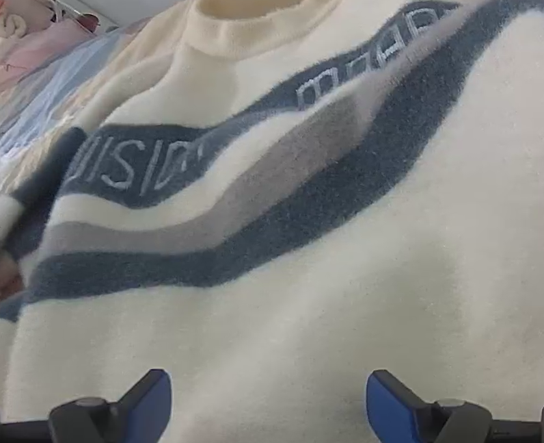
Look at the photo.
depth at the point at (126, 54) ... 0.68 m
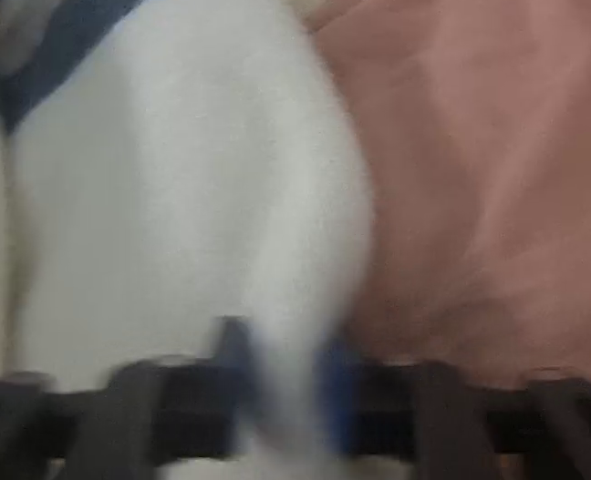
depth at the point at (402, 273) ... 0.17 m
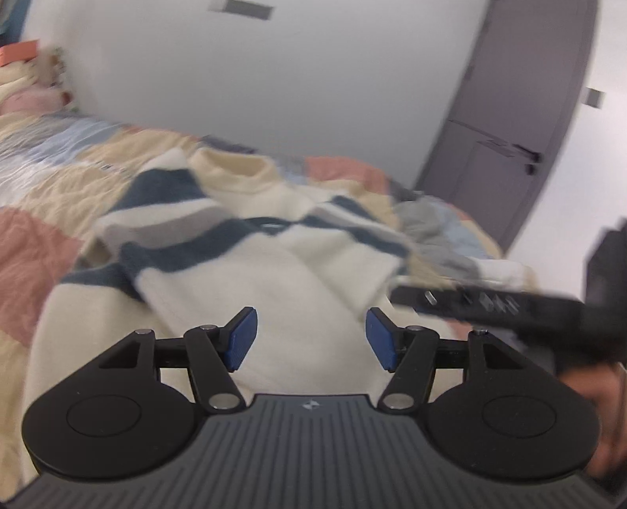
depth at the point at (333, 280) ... 0.35 m
